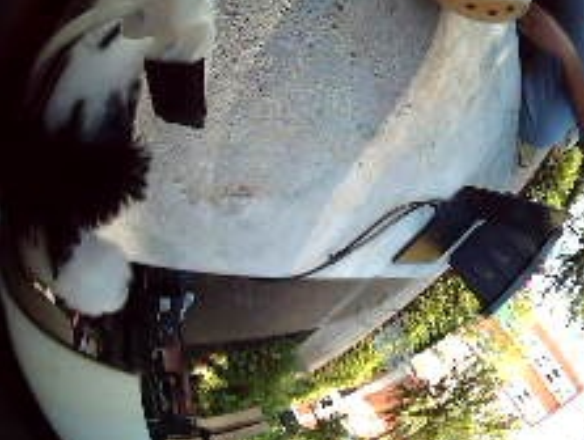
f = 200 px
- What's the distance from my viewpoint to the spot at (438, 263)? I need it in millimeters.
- Close to 680 mm.
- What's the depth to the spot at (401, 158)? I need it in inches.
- Looks like 8.4 in.
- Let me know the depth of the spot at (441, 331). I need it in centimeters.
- The depth is 310.0 cm.
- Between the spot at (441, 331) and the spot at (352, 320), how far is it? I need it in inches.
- 102.8 in
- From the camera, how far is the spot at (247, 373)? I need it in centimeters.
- Around 161.5 cm.
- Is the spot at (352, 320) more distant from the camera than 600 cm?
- no
